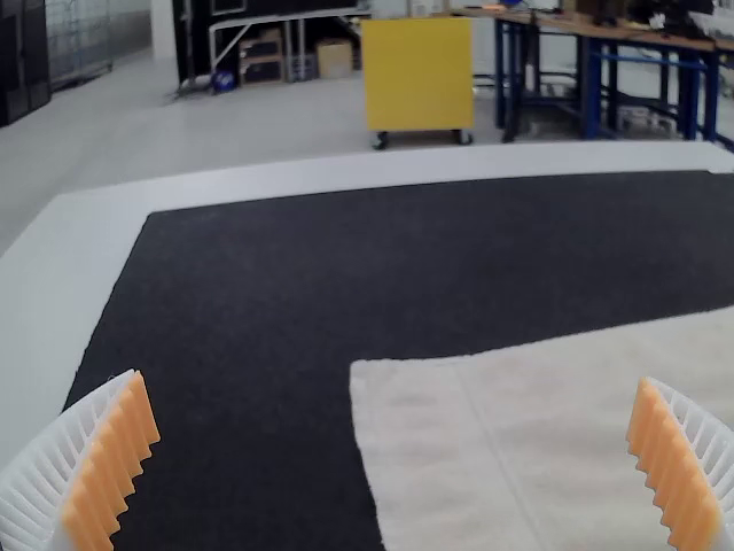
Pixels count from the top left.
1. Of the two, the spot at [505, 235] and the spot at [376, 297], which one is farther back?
the spot at [505, 235]
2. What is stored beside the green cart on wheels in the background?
The wheeled cart in the background is yellow, not green, and there is a table with blue legs to the right of it.
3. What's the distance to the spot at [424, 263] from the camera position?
0.659 m
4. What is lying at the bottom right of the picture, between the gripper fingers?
A whitish cloth
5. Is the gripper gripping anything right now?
No, its fingers are wide apart and nothing is held between them.
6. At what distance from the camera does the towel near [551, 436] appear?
0.411 m
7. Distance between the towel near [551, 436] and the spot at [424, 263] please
0.289 m
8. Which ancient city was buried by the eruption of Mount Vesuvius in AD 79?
Pompeii was buried by that eruption, along with nearby towns such as Herculaneum.
